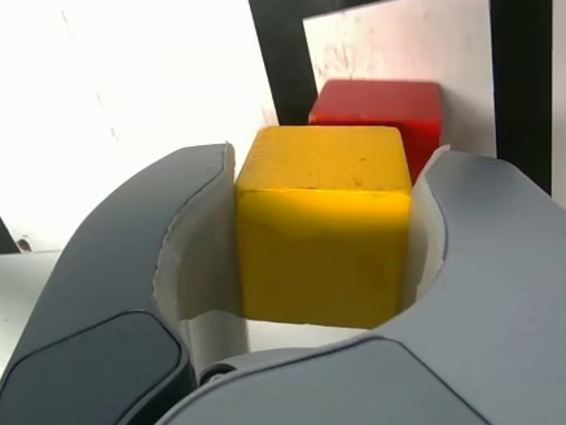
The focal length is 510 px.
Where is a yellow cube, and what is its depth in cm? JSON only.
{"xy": [321, 226], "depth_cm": 11.2}
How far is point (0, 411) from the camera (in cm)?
6.4
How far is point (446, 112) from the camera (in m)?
0.186
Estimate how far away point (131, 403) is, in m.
0.063
